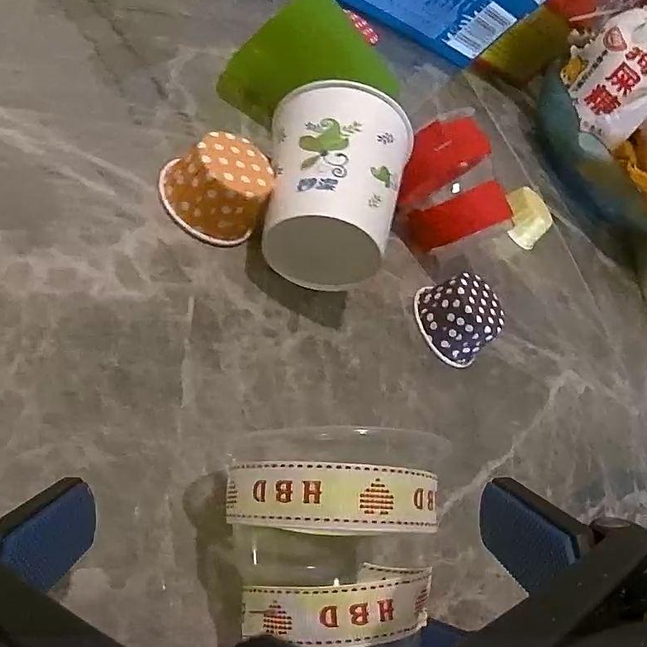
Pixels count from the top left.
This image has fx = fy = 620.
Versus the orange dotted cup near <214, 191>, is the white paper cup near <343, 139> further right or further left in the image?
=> Right
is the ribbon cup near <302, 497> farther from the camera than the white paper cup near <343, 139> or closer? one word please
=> Closer
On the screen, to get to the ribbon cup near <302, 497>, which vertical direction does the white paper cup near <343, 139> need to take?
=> Down
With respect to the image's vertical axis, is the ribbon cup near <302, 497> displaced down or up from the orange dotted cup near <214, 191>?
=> Down
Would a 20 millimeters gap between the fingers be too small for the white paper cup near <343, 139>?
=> Yes
